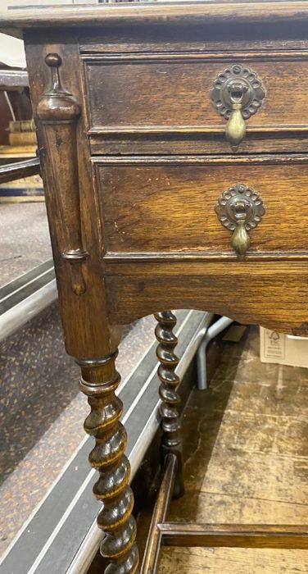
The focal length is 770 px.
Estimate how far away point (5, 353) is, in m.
1.139
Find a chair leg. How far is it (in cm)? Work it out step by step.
Location: (203, 350)
Edges: (197, 388), (221, 316)
Span in the image = sqrt((221 - 197)^2 + (388 - 316)^2) = 76 px
True span: about 15.1 cm
Distance from the camera = focal length * true span / span in the image = 770 * 15.1 / 76 = 153.0 cm
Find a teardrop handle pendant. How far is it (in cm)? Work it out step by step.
Location: (237, 99)
Edges: (233, 151), (239, 64)
Span in the image = sqrt((239 - 233)^2 + (151 - 64)^2) = 87 px
True span: about 8.1 cm
Distance from the camera = focal length * true span / span in the image = 770 * 8.1 / 87 = 71.7 cm
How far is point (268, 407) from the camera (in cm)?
147.2
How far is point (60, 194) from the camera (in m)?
0.751
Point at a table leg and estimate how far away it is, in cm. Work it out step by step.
Location: (110, 463)
Edges: (97, 360), (123, 573)
Span in the image = sqrt((123 - 97)^2 + (573 - 360)^2) = 215 px
True span: about 23.3 cm
Distance from the camera = focal length * true span / span in the image = 770 * 23.3 / 215 = 83.4 cm
